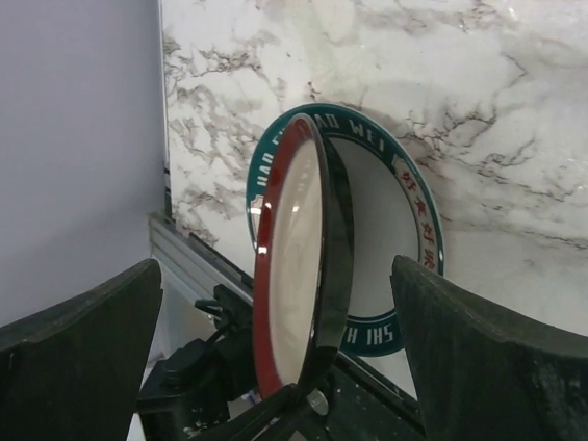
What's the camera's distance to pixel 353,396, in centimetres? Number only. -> 38.1
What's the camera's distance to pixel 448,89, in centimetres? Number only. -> 24.2
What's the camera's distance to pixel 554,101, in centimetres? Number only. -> 20.4
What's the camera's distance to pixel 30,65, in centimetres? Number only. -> 44.9
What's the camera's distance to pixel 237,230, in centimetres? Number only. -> 45.5
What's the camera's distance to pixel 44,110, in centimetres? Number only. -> 47.6
